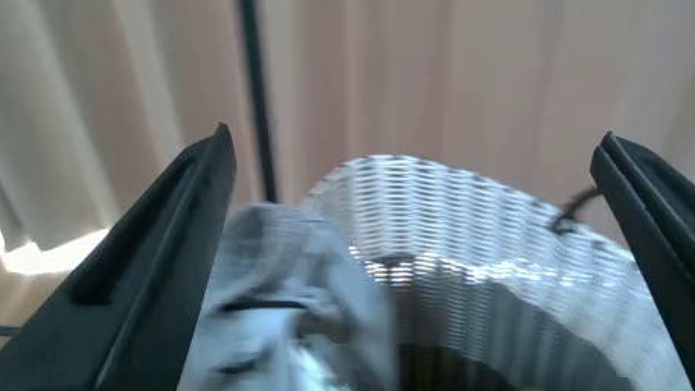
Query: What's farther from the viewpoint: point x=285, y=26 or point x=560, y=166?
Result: Point x=560, y=166 sits farther back.
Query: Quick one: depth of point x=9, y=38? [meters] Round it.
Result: Depth: 0.77 m.
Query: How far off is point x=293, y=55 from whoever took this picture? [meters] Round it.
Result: 0.81 m or so.
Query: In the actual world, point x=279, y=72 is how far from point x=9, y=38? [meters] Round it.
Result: 0.41 m
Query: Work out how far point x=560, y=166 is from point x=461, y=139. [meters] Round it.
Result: Roughly 0.23 m in a straight line.
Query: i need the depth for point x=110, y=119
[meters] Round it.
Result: The depth is 0.85 m.
